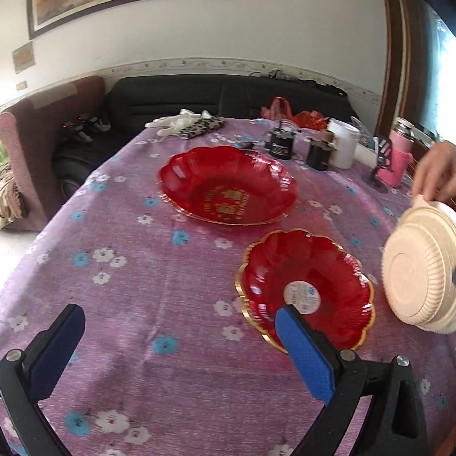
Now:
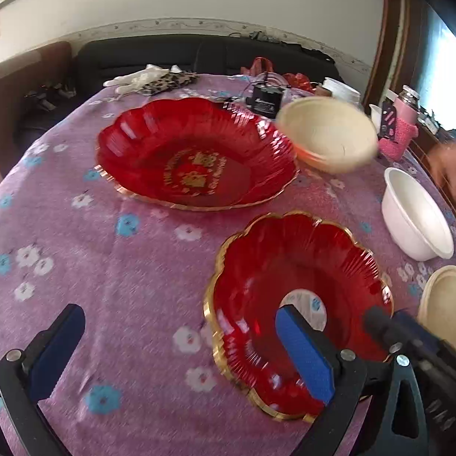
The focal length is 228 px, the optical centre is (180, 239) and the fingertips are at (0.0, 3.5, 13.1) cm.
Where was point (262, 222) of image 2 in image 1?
[273, 235]
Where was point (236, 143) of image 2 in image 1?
[255, 182]
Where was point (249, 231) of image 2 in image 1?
[265, 241]
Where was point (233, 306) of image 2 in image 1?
[254, 286]
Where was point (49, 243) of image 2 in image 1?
[121, 247]
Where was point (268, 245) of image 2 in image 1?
[278, 250]
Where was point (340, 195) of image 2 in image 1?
[335, 219]
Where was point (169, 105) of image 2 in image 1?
[207, 152]
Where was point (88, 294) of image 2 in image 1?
[155, 280]
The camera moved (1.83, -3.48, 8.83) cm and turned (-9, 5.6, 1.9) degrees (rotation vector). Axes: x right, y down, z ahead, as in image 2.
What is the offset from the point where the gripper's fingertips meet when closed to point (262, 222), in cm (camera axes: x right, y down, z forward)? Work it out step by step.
Same point in image 1: (273, 235)
Lens distortion: small
Corrected for the turn = (273, 235) rotated by (9, -5.6, -1.9) degrees = (248, 197)
Parallax in y = 197 - 222 = -25 px
Pixels from centre = 197 - 239 = -42 px
Depth = (focal length * move down - pixels from centre * move ahead) / parallax = (228 * (-3.48) - (-42) * 8.83) / (-25) = (-793.44 - (-370.86)) / (-25) = -422.58 / (-25) = 16.9 cm
Right of the camera ≈ 6.3 cm
Down from the camera ≈ -1.4 cm
From the fingertips = (right, down, depth) - fingertips = (6.3, -1.4, 16.9) - (0.0, 3.5, 13.1) = (6.3, -4.9, 3.8) cm
Between the fingers? no
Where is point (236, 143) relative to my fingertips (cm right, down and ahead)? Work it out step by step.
Same point in image 1: (255, 182)
Lens distortion: too large to triangulate
Depth by eye ≈ 25.6 cm
Right of the camera ≈ 6.8 cm
Down from the camera ≈ -11.8 cm
From the fingertips = (right, down, depth) - fingertips = (6.8, -11.8, 25.6) - (0.0, 3.5, 13.1) = (6.8, -15.3, 12.5) cm
Between the fingers? no
